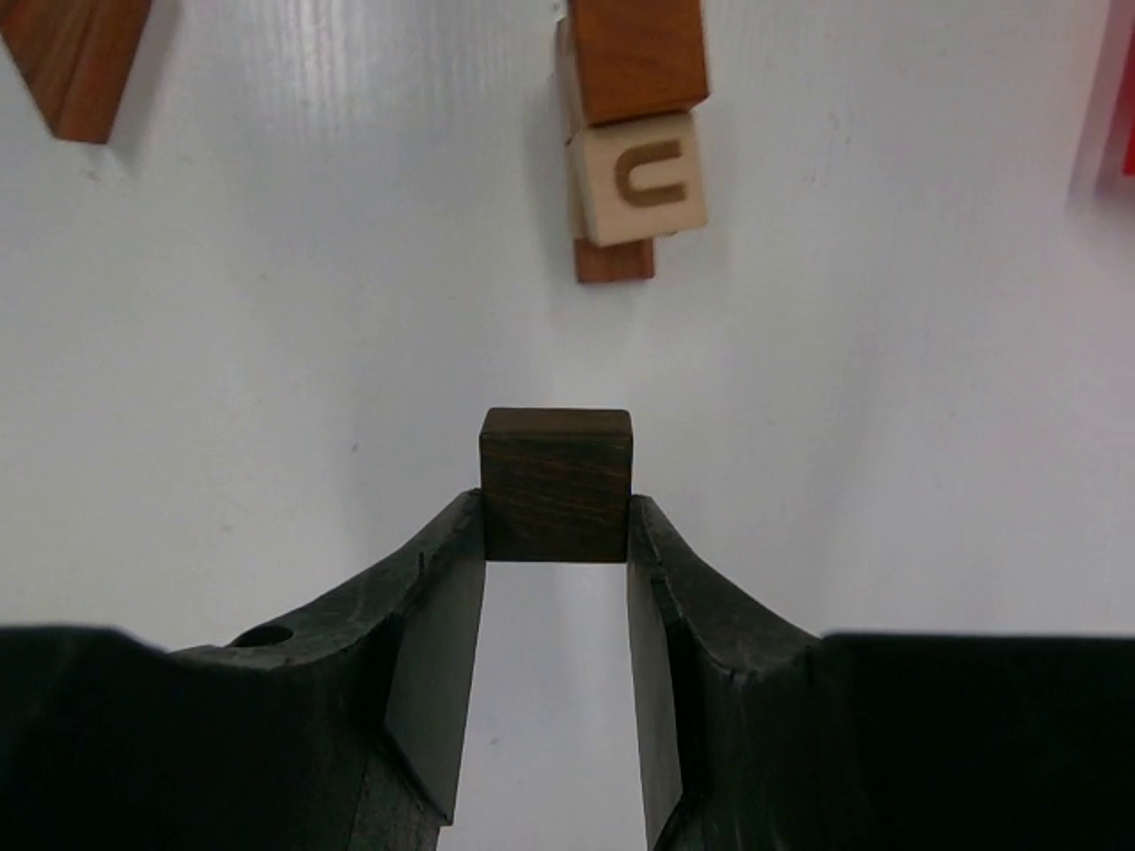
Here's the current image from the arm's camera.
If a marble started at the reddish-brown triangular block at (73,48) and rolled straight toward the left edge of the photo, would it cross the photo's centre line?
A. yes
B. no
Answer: B
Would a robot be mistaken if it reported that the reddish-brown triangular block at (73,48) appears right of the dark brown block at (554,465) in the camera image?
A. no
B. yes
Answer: B
